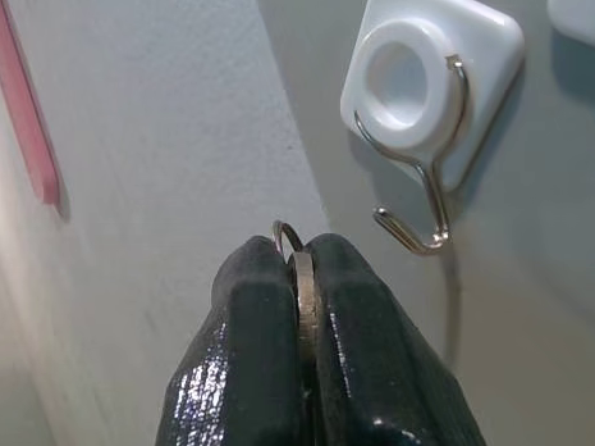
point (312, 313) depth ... 7.8 centimetres
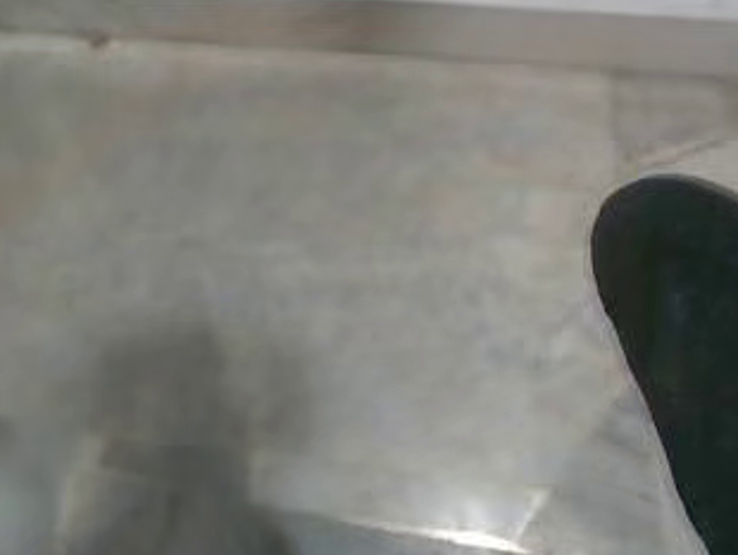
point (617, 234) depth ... 10.2 centimetres
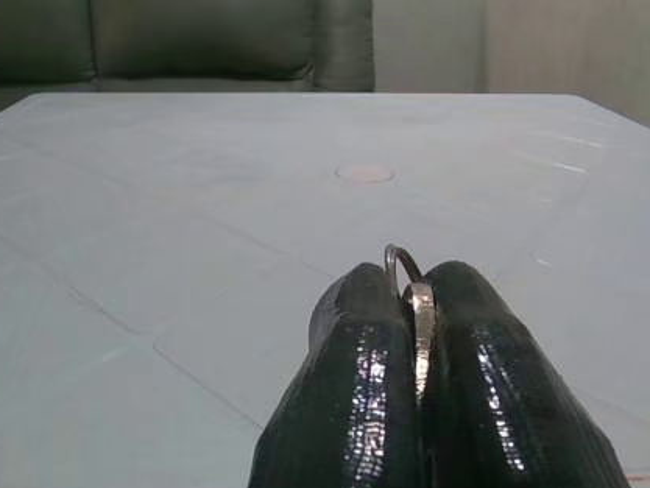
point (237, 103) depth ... 82.3 centimetres
